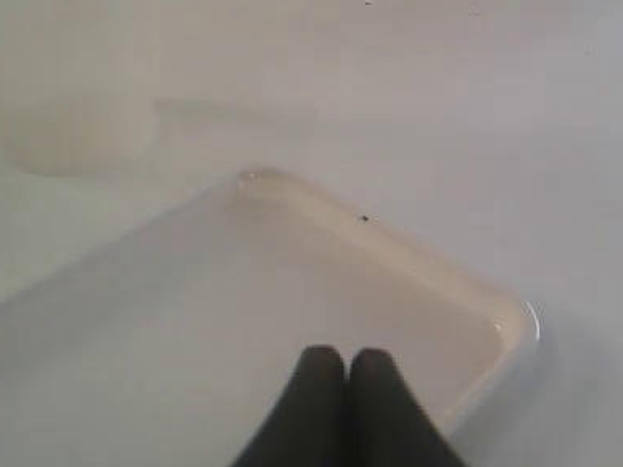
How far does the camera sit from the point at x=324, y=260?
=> I'd say 0.378 metres.
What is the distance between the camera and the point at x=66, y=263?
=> Around 0.374 metres.
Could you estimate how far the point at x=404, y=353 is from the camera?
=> 0.329 metres, roughly.
